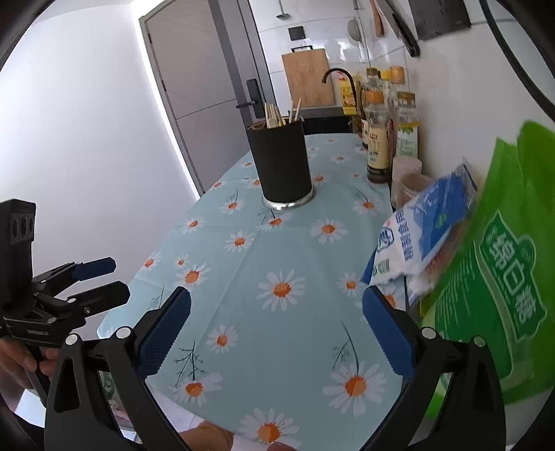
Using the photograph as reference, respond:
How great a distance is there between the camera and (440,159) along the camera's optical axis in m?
0.245

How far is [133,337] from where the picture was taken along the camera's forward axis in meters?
0.061

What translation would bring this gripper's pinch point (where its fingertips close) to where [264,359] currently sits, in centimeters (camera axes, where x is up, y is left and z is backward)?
(-10.8, 1.4, -7.8)

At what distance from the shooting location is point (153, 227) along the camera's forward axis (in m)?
1.519

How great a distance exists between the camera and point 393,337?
6.9 cm

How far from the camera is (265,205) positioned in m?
0.448

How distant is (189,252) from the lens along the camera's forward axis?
383 millimetres

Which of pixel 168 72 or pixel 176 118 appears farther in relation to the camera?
pixel 176 118

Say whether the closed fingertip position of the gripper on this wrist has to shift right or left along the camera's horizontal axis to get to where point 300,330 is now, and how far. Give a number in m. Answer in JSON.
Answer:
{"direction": "right", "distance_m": 0.027}

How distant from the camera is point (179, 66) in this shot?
110.4 centimetres

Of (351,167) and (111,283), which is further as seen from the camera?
(351,167)

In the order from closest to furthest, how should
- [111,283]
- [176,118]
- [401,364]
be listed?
[401,364] → [111,283] → [176,118]

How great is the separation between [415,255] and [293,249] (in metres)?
0.184

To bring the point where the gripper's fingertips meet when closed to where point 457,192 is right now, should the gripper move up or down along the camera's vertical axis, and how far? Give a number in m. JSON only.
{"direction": "up", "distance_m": 0.073}

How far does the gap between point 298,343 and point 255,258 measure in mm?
157

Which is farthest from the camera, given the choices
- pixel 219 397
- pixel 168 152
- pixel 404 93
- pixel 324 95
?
pixel 168 152

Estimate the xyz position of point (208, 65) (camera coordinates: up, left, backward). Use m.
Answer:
(1.125, 0.456, -1.082)

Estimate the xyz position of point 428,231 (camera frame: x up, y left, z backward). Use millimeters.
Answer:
(-1, -158, -179)

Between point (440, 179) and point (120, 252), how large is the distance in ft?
5.557

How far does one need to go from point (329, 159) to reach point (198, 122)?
1294 millimetres

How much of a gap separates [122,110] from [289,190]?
60.03 inches

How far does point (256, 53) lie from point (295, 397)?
1.491 m

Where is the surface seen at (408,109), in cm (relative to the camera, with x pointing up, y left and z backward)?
(20.6, -22.6, -26.7)

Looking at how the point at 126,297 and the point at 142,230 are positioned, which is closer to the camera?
the point at 126,297

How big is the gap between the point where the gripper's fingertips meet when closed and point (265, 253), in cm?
21.1

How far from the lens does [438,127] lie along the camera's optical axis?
0.748 feet

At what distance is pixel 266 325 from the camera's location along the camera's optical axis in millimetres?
241
